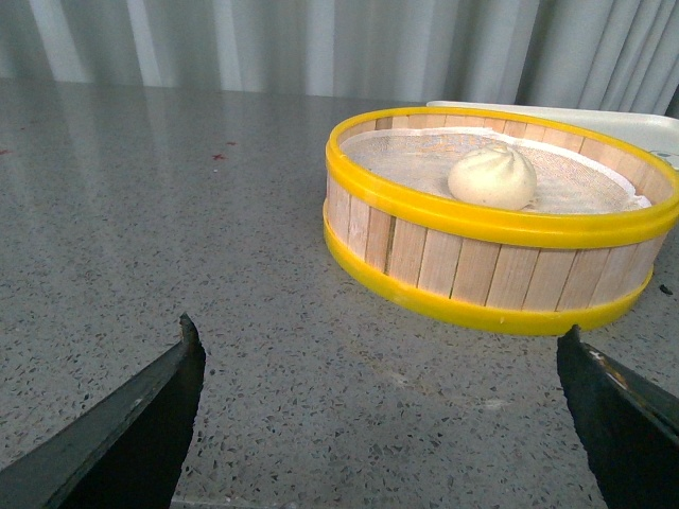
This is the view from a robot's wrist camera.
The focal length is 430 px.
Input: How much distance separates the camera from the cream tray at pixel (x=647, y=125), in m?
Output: 0.640 meters
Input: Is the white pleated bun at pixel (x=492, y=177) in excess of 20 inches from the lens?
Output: no
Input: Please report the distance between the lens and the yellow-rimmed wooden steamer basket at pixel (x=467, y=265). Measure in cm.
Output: 20.8 centimeters
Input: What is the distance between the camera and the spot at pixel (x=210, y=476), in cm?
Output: 14.9 centimeters
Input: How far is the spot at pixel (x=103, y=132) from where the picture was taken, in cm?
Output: 49.2 centimeters
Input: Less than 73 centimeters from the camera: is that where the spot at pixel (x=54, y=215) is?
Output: yes
